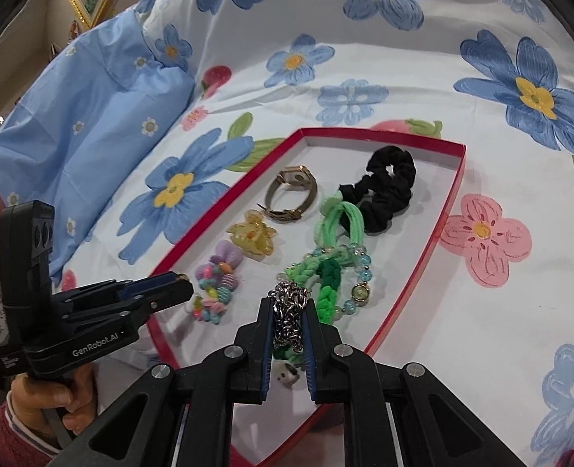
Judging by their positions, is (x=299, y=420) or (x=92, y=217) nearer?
(x=299, y=420)

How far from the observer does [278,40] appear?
1.200 ft

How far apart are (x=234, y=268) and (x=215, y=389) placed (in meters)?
0.16

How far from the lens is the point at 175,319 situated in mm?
202

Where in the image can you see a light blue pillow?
[85, 132]

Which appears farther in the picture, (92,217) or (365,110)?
(92,217)

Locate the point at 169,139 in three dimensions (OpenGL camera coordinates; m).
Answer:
(-0.277, 0.226, -0.488)

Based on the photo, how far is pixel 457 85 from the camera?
22.4 cm

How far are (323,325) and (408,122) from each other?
0.24 metres

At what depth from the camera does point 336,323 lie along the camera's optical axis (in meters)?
0.14

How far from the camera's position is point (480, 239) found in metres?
0.13

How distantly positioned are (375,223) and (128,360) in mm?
242

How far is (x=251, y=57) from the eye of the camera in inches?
16.51

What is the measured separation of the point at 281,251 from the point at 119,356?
18.5cm

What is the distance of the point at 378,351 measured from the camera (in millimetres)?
121

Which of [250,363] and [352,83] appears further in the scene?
[352,83]

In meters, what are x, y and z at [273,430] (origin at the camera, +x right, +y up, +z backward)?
(-0.008, -0.120, -0.110)

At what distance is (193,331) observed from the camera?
7.32 inches
